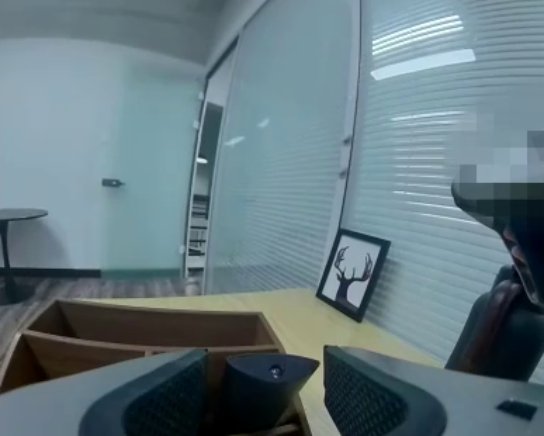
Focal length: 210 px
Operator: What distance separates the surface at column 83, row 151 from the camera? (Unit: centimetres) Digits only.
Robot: 167.3
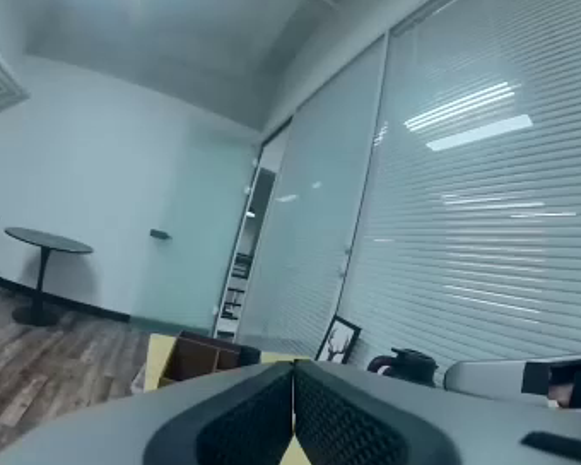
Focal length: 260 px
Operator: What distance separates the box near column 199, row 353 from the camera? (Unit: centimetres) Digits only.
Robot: 52.9
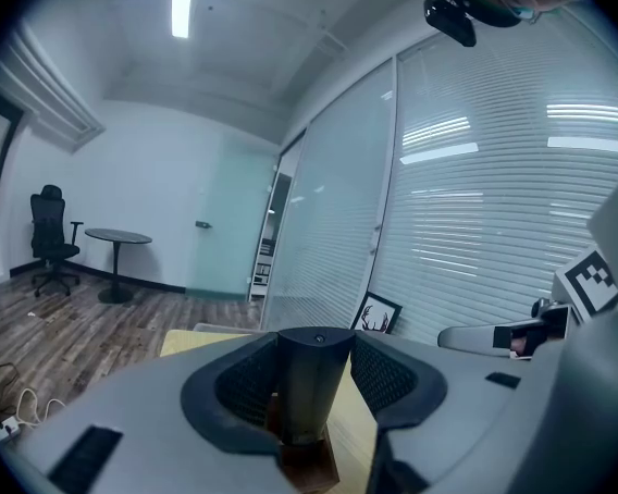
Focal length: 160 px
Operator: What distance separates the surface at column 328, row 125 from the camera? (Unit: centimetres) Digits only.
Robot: 119.0
